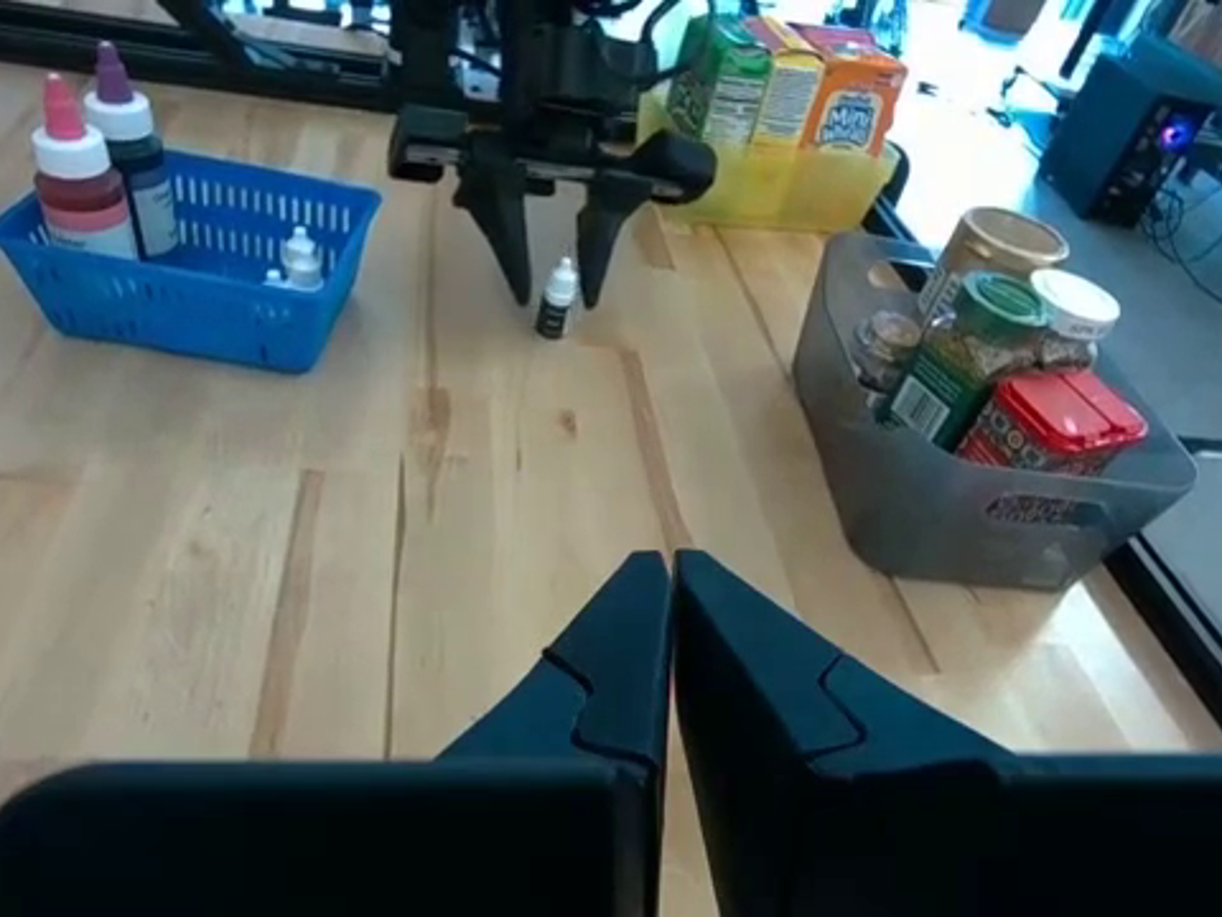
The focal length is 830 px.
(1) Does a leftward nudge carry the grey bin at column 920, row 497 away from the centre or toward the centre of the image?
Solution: toward the centre
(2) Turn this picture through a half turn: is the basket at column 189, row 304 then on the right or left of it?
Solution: right
